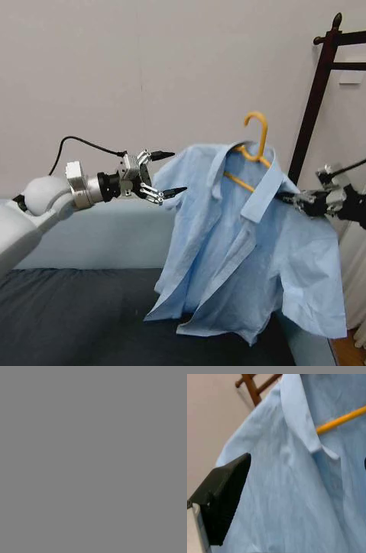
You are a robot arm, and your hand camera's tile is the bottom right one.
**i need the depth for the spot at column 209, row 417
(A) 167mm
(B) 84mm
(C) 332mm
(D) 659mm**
(D) 659mm

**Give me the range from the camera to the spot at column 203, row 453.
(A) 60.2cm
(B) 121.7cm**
(A) 60.2cm

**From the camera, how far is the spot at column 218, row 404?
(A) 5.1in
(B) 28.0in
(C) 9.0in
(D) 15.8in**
(B) 28.0in

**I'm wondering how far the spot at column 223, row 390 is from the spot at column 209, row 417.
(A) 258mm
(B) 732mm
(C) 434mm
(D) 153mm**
(D) 153mm

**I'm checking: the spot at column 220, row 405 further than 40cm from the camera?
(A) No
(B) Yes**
(B) Yes

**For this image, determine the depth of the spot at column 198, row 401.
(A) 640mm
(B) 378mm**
(A) 640mm

